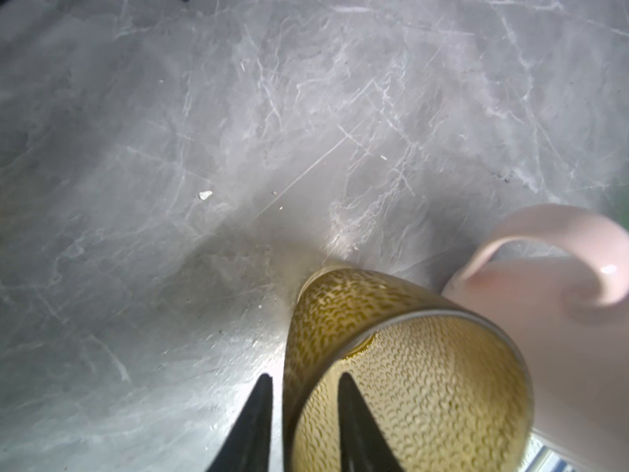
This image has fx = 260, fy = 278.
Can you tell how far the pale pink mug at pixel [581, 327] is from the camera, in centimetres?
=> Its depth is about 8.6 centimetres.
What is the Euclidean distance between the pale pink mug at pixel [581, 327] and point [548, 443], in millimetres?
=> Approximately 47 millimetres.
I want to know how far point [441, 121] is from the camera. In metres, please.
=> Around 0.159 metres.
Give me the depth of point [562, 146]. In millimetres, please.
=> Maybe 182 millimetres.
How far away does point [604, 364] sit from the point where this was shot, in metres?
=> Somewhere near 0.080 metres.
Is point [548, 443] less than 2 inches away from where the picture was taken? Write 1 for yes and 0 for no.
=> 0
